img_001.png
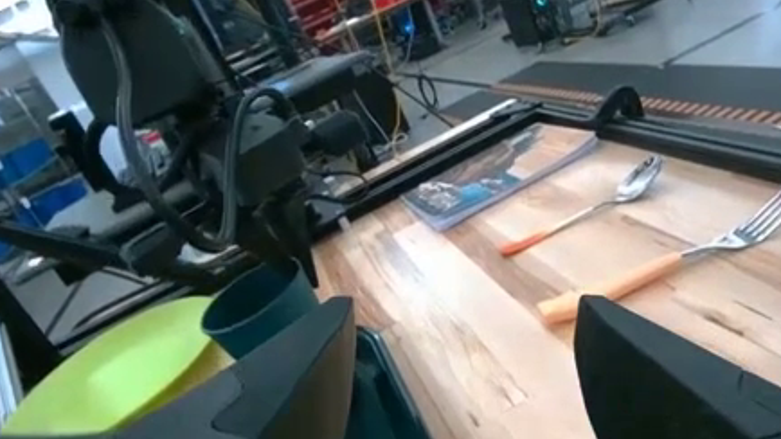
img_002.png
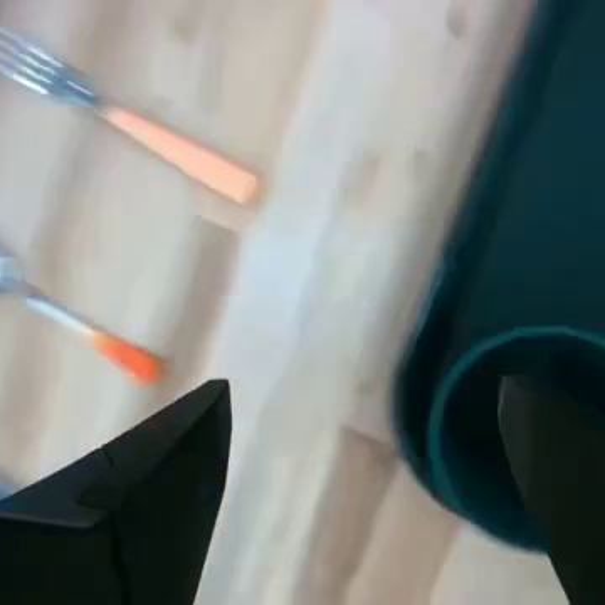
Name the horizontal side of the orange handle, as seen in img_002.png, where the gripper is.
Right
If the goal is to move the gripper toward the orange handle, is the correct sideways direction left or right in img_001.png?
Right
